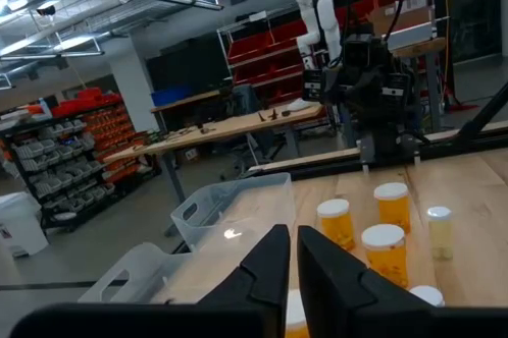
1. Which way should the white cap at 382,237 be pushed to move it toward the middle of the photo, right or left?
left
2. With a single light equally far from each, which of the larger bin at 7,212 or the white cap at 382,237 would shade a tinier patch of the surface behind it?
the white cap
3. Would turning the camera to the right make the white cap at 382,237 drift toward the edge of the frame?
no
